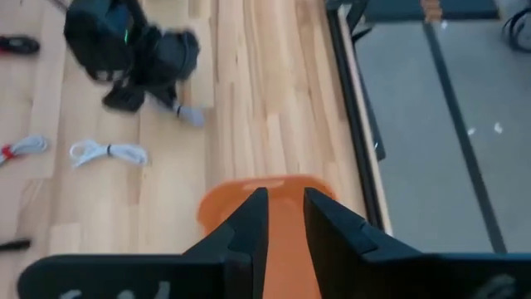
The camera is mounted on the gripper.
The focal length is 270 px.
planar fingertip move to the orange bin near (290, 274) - Right by 4 centimetres, down by 29 centimetres
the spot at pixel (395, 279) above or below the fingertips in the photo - Below
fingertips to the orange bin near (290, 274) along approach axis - 25 centimetres
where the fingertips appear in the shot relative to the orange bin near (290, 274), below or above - Above
